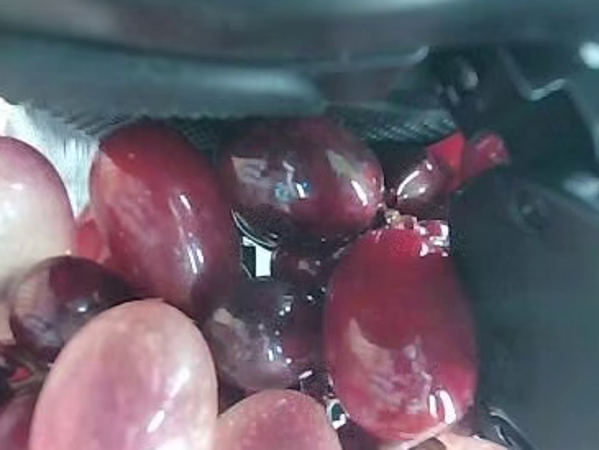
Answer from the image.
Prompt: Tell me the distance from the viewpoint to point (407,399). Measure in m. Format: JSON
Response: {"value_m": 0.069}

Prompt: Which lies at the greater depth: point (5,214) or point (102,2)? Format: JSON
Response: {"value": "point (5,214)"}

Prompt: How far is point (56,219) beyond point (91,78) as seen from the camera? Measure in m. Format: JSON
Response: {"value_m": 0.027}

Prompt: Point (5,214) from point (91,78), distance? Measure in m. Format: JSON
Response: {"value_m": 0.035}

